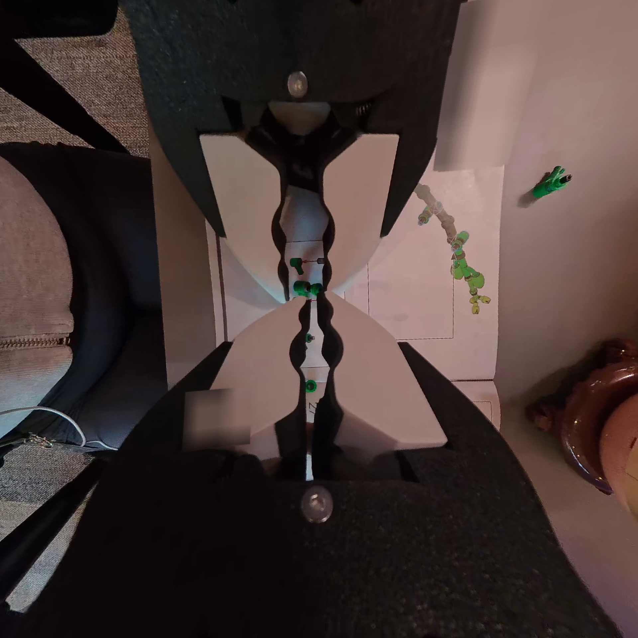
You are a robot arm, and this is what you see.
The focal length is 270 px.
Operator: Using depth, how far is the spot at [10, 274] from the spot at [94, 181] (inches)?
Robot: about 6.2 inches
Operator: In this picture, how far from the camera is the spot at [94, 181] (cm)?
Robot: about 29.0 centimetres
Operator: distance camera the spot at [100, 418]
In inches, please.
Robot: about 12.3 inches
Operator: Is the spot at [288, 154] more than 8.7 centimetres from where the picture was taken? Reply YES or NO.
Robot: YES
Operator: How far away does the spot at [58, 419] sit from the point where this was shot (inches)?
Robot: about 12.2 inches
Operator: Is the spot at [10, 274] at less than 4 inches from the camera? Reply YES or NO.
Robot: NO
